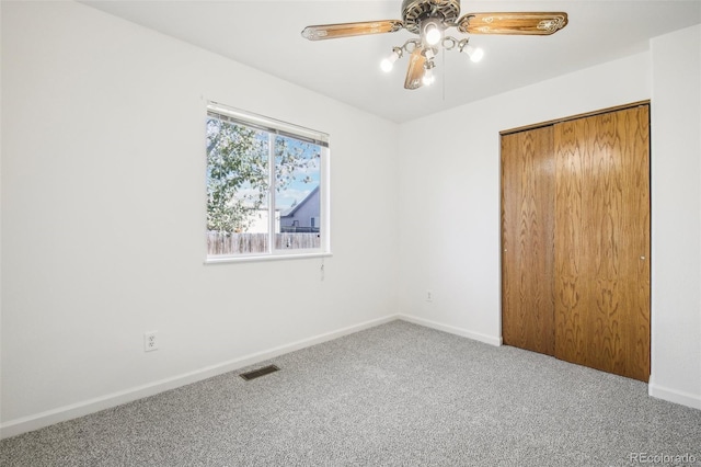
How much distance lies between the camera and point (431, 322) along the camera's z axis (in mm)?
3834

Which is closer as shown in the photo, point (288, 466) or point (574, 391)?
point (288, 466)

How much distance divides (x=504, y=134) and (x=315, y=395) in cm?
291

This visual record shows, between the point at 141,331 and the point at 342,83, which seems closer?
the point at 141,331

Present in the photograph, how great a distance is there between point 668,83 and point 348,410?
3.03 m

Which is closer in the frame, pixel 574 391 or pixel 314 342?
pixel 574 391

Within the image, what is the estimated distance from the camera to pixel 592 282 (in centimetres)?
272

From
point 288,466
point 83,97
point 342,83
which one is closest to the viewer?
point 288,466

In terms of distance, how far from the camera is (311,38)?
5.55ft

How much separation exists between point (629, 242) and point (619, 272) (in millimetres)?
240

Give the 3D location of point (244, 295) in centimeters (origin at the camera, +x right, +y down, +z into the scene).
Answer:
(-88, 51, 275)

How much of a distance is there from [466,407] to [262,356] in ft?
5.45

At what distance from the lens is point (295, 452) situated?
1.69 meters

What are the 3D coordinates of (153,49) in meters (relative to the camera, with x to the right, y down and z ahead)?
(-1.35, -1.26, 2.27)

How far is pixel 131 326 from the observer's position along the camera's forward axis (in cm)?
218

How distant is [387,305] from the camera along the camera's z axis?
405 cm

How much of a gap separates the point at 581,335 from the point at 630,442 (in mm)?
1139

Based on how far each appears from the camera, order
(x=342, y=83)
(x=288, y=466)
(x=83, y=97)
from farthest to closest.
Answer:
(x=342, y=83), (x=83, y=97), (x=288, y=466)

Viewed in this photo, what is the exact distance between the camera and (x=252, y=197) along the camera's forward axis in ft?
9.50

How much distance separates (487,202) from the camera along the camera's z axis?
336 centimetres

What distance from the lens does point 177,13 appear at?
2.10 m

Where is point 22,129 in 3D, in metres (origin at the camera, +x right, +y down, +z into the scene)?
(-1.80, -0.57, 1.82)

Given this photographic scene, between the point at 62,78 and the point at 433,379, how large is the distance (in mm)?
3110
